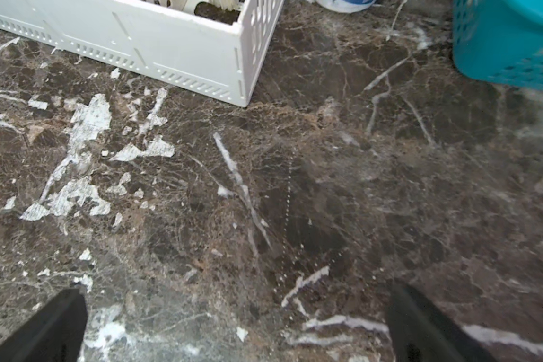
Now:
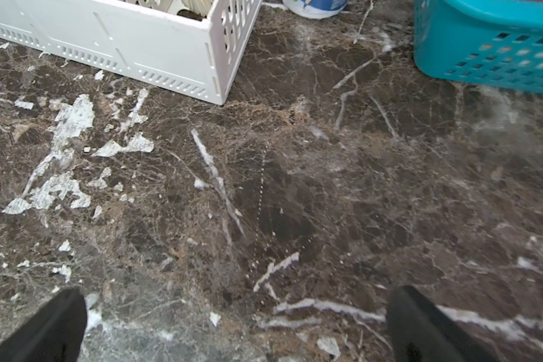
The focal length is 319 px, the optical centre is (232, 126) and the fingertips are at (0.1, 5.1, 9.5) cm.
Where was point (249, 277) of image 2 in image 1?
[277, 291]
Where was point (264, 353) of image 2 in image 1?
out of view
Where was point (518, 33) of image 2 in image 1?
out of view
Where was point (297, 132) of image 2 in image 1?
[326, 138]
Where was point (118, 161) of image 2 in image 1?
[137, 166]
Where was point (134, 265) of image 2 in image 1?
[157, 276]
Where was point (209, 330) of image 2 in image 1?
[236, 345]
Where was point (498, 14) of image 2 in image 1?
out of view
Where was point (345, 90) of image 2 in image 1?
[378, 92]
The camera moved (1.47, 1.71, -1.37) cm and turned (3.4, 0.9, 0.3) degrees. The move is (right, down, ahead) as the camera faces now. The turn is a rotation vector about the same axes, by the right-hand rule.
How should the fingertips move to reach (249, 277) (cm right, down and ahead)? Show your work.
In image 1: (277, 291)
Lens distortion: small
With the camera's turn undone = (277, 291) rotated by (-3.4, -0.9, -0.3) degrees = (274, 315)
Shift in y = 315 − 277 = 38 px
Pixels from centre = 315 − 126 = 189 px
Depth = (focal length × move down − pixels from centre × move ahead) / shift = (319 × 1.71 − 189 × (-1.37)) / 38 = (545.49 − (-258.93)) / 38 = 804.42 / 38 = 21.2 cm
Right of the camera ≈ 1.1 cm
Down from the camera ≈ 9.4 cm
From the fingertips = (right, down, depth) − fingertips = (1.1, 9.4, 21.2) − (0.1, 5.1, 9.5) = (1.0, 4.3, 11.7) cm
Would closing now pinch that exact spot? no
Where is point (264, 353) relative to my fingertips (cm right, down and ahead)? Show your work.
In image 1: out of view, so can't triangulate
Depth ≈ 19.9 cm
Right of the camera ≈ 2.0 cm
Down from the camera ≈ 13.3 cm
From the fingertips = (right, down, depth) − fingertips = (2.0, 13.3, 19.9) − (0.1, 5.1, 9.5) = (1.9, 8.2, 10.4) cm
Would closing now pinch that exact spot? no
